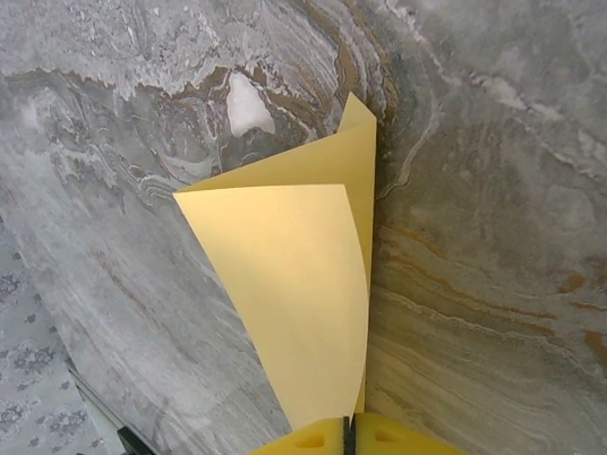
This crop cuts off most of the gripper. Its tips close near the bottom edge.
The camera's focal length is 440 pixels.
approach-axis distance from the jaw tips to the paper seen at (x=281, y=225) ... 4.5cm.
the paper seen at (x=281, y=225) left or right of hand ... Left.
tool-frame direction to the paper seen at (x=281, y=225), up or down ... Up.
